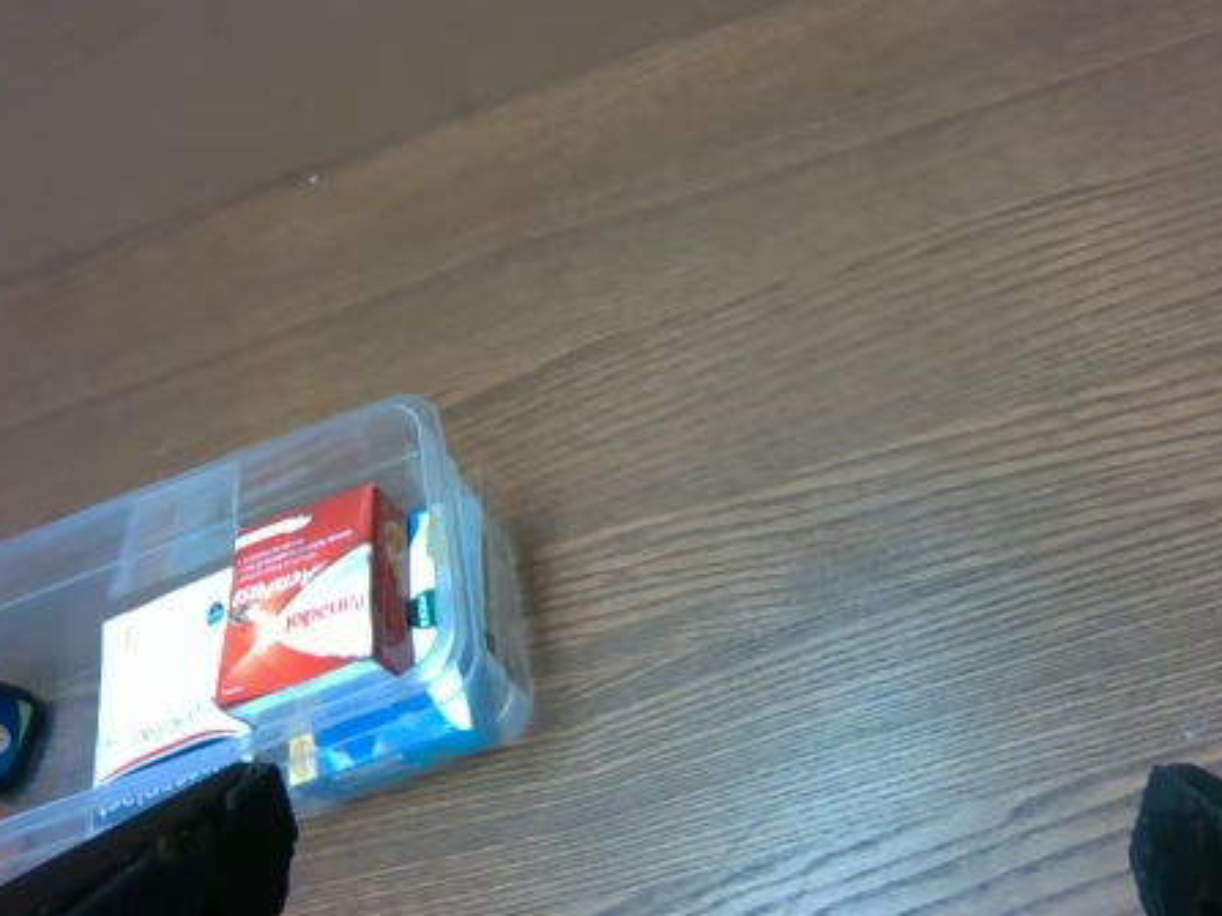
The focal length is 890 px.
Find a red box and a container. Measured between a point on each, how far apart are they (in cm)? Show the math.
Red box: at (321, 570), depth ~ 37.0 cm
Container: at (1, 613), depth ~ 40.7 cm
Difference in the image plane ~ 16.7 cm
Depth difference = 40.7 - 37.0 = 3.7 cm
Distance = sqrt(difference in the image plane**2 + depth difference**2) = sqrt(16.7**2 + 3.7**2) = 17.1 cm
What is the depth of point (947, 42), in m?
0.545
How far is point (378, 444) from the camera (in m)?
0.379
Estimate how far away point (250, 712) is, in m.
0.352
